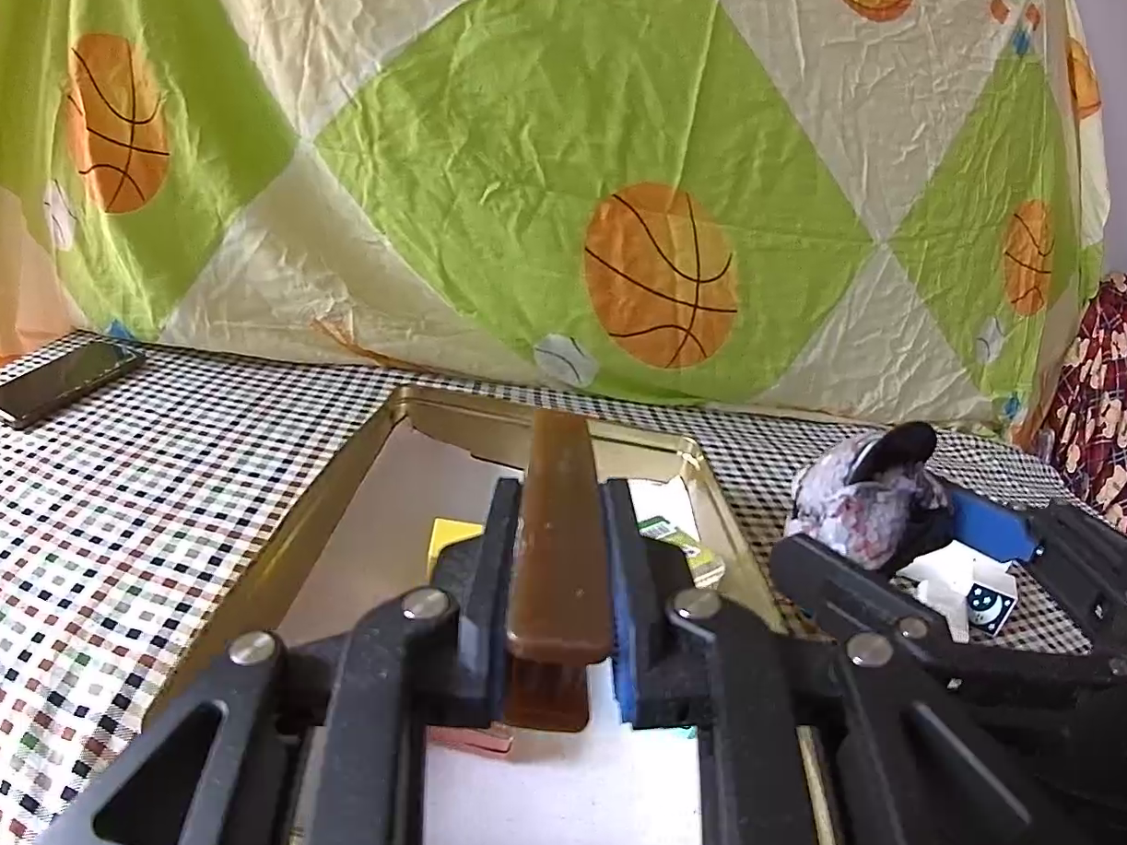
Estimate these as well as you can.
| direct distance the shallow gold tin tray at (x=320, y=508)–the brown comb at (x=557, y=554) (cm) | 18 |
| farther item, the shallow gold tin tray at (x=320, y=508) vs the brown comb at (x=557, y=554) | shallow gold tin tray |
